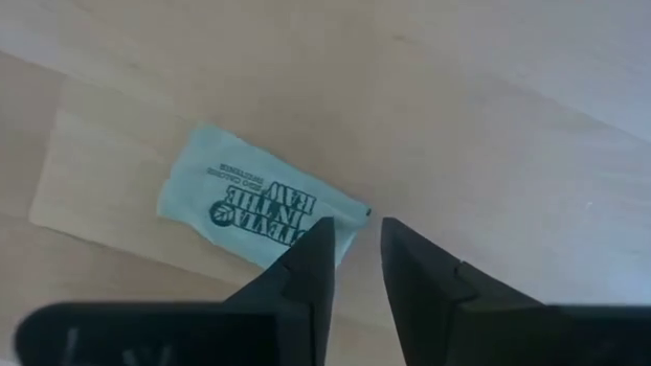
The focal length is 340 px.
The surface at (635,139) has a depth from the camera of 12.1cm.
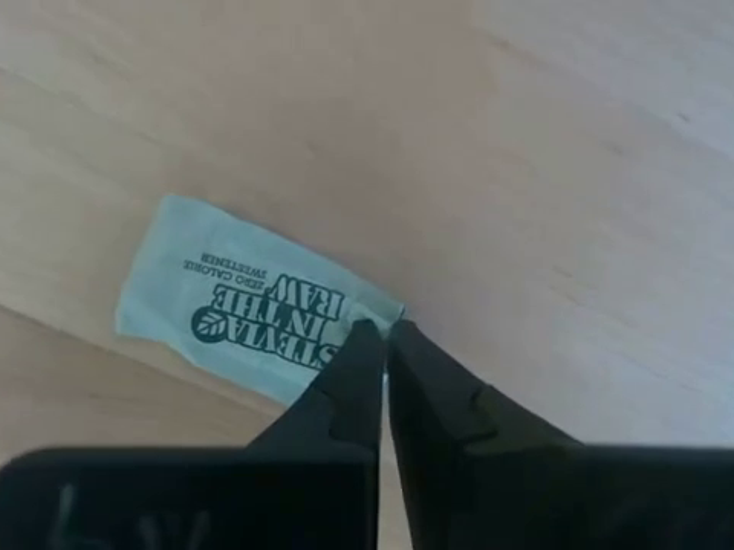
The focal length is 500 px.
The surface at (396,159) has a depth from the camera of 10.2cm.
